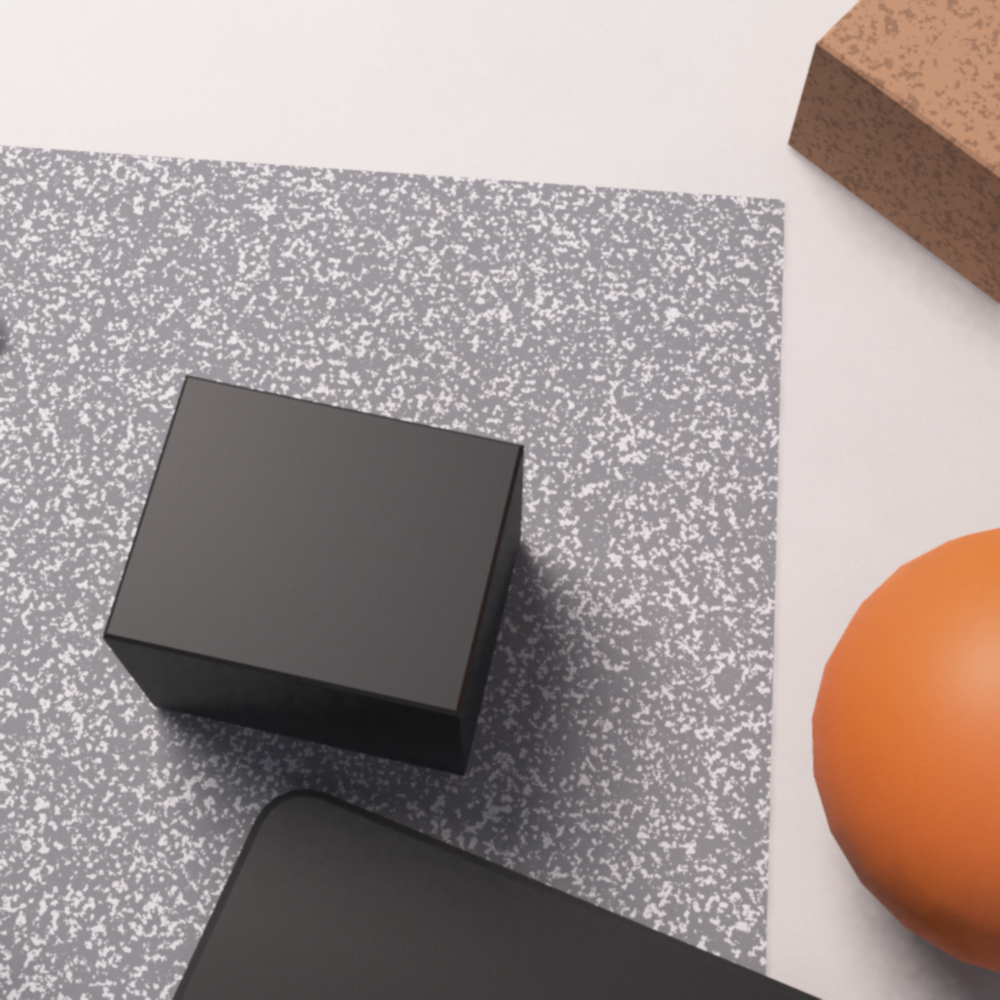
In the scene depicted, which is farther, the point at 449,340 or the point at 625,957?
the point at 449,340

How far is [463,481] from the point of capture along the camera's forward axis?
1.067 ft

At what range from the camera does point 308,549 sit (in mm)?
320

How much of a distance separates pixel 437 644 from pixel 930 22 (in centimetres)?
17.6

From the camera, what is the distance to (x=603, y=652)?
368 millimetres

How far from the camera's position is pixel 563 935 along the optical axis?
1.112ft

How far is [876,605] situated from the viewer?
0.317m

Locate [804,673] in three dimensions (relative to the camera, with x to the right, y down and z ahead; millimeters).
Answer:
(64, 36, 367)

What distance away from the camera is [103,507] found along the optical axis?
1.244ft

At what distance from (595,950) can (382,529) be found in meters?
0.092

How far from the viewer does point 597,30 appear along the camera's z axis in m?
0.424

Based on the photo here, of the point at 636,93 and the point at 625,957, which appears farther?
the point at 636,93

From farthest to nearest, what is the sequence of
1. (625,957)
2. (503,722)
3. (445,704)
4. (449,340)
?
(449,340) > (503,722) > (625,957) > (445,704)

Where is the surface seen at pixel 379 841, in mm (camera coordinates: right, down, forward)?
(-24, 67, 345)

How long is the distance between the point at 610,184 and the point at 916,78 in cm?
7.5

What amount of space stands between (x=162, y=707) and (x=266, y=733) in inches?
0.87

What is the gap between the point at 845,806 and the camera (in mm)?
310

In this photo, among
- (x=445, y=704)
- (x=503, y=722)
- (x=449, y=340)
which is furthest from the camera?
(x=449, y=340)

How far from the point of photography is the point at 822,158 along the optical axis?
1.329 ft

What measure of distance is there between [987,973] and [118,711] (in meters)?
0.183

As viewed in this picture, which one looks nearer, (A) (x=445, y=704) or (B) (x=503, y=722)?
(A) (x=445, y=704)

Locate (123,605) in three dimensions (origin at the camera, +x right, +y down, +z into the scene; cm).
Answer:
(-6.8, 1.9, 31.7)

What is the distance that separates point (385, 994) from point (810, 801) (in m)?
0.094
